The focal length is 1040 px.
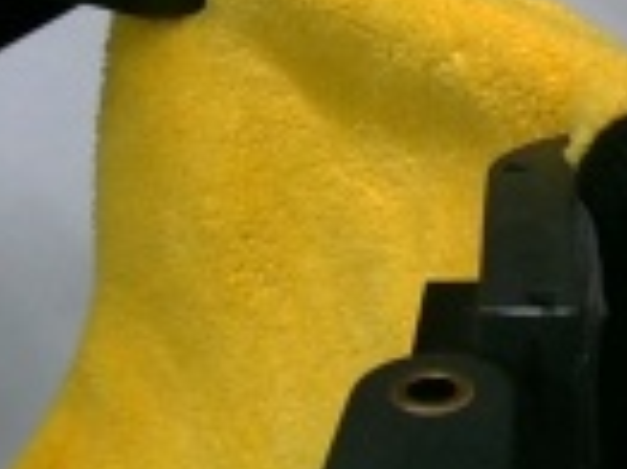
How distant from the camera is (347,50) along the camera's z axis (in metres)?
0.160

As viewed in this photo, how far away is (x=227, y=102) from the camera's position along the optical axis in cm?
18.5

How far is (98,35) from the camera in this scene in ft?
1.449

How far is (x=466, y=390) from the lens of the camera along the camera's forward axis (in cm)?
6.7

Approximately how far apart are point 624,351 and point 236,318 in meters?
0.112

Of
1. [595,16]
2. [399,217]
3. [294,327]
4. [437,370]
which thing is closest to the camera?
[437,370]

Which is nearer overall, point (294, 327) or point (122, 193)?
point (294, 327)

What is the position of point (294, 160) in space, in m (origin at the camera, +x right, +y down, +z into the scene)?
(-0.003, -0.012, 0.176)

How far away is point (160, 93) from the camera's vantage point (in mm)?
196

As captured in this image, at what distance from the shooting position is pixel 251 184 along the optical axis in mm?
183

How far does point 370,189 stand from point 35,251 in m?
0.214

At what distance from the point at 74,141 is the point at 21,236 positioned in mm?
46

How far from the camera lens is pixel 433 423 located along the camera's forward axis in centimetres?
6.5

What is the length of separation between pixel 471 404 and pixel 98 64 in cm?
37.8

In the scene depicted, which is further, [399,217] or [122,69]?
[122,69]

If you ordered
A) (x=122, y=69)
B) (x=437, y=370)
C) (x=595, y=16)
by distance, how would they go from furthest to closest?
(x=595, y=16) > (x=122, y=69) > (x=437, y=370)

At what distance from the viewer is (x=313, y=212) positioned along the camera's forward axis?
0.572 ft

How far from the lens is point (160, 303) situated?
0.670ft

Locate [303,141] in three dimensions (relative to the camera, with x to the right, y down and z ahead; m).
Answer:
(-0.001, -0.015, 0.174)

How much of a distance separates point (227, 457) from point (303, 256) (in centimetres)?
4.3

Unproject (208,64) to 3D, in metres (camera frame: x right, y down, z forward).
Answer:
(-0.018, -0.030, 0.188)
